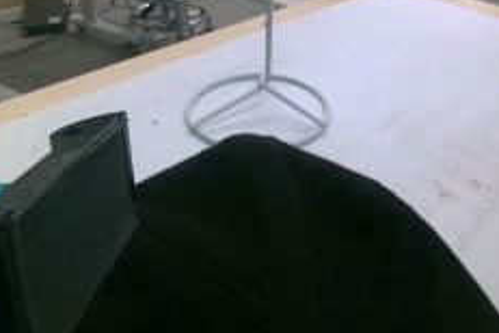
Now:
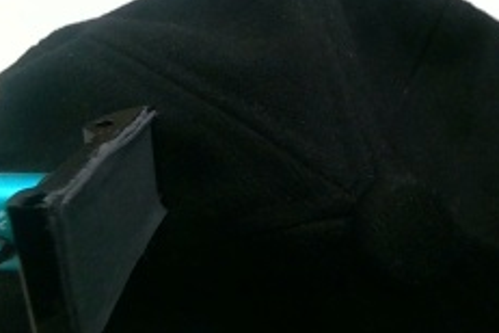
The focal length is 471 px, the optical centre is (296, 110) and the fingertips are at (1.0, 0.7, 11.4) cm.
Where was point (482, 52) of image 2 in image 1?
[398, 232]
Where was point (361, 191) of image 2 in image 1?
out of view
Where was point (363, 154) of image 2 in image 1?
[311, 325]
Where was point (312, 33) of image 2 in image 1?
[282, 240]
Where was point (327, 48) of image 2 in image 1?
[291, 249]
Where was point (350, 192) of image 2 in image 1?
out of view
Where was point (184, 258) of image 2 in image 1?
out of view
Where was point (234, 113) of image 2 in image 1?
[235, 294]
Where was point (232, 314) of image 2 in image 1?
out of view
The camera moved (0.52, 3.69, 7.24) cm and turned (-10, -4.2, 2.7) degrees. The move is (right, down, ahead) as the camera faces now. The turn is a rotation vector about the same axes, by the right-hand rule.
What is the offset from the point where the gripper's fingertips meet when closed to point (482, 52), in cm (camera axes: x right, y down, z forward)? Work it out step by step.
Same point in image 1: (398, 232)
Lens distortion: small
Corrected for the turn = (398, 232) rotated by (10, 4.2, -2.7) degrees = (435, 143)
Parallax in y = 143 − 52 = 91 px
Pixels from centre = 143 − 110 = 33 px
Depth = (focal length × move down − pixels from centre × move ahead) ÷ parallax = (471 × 3.69 − 33 × 7.24) ÷ 91 = (1737.99 − 238.92) ÷ 91 = 1499.07 ÷ 91 = 16.5 cm
Right of the camera = (x − centre x) × depth ÷ focal length = (482 − 296) × 16.5 ÷ 471 = 6.5 cm
Down from the camera = (y − centre y) × depth ÷ focal length = (52 − 110) × 16.5 ÷ 471 = -2.0 cm
Offset = (right, down, depth) − fingertips = (6.5, -2.0, 16.5) − (1.0, 0.7, 11.4) = (5.5, -2.7, 5.1) cm
Between the fingers? no
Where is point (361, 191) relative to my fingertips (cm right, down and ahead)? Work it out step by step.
Same point in image 1: out of view, so can't triangulate
Depth by eye ≈ 10.3 cm
Right of the camera = (x − centre x) × depth ÷ focal length = (361 − 296) × 10.3 ÷ 471 = 1.4 cm
Down from the camera = (y − centre y) × depth ÷ focal length = (191 − 110) × 10.3 ÷ 471 = 1.8 cm
Offset = (right, down, depth) − fingertips = (1.4, 1.8, 10.3) − (1.0, 0.7, 11.4) = (0.4, 1.1, -1.1) cm
Between the fingers? yes
